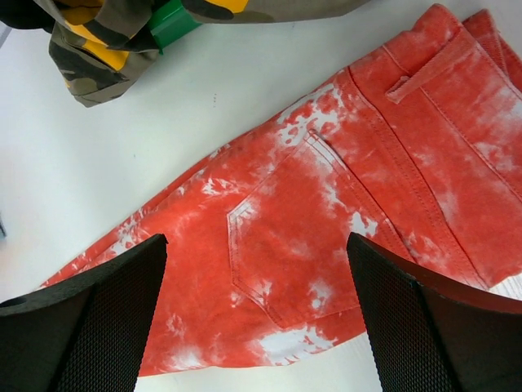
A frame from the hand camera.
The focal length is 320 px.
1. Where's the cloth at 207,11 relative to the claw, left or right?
To center on the cloth at 207,11, the arm must translate left.
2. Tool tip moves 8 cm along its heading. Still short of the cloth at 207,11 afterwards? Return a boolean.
true
